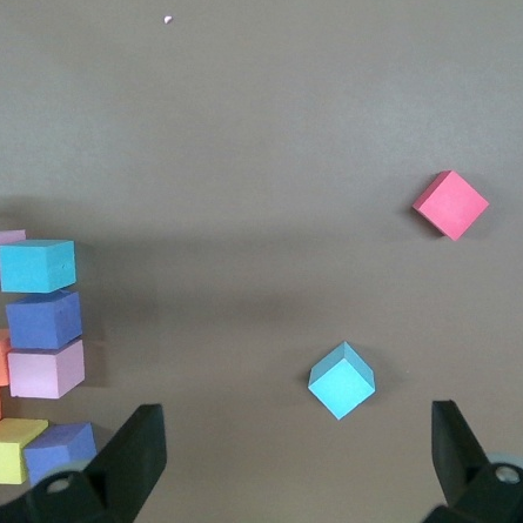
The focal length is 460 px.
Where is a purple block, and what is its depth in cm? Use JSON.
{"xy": [42, 320], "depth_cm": 56.3}
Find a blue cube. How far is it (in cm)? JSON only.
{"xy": [341, 381], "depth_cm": 56.4}
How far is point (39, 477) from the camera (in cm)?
59.7
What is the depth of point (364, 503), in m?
0.649
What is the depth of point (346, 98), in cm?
57.2
